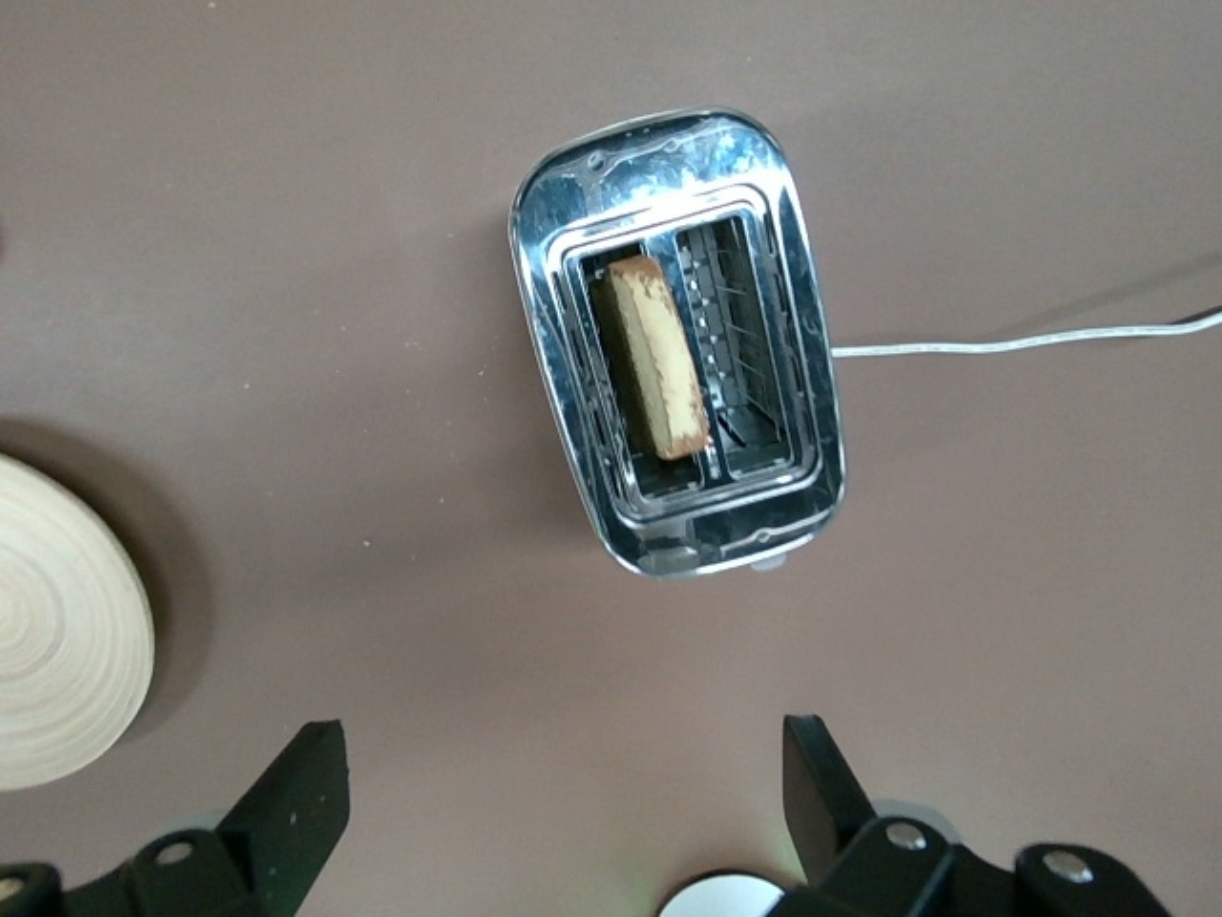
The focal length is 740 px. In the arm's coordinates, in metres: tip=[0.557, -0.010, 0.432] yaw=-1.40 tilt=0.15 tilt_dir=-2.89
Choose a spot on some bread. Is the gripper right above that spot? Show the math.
Bread: pixel (634, 304)
Where the gripper would land: (585, 447)
Offset right in the picture ~ 0.026 m
Offset up in the picture ~ 0.080 m
Picture right, in the arm's axes = (cos(yaw), sin(yaw)) = (cos(-1.40), sin(-1.40)) = (0.170, -0.985)
Picture up, in the arm's axes = (-sin(yaw), cos(yaw)) = (0.985, 0.170)
Move = offset right * picture right + offset up * picture up = 0.026 * (0.170, -0.985) + 0.080 * (0.985, 0.170) = (0.083, -0.012) m
Goal = tip + move = (0.557, -0.010) + (0.083, -0.012) = (0.640, -0.022) m
Length of the move = sqrt(0.083**2 + (-0.012)**2) = 0.084 m
Lined up (within 0.02 m)? 0.084 >= 0.02, so no
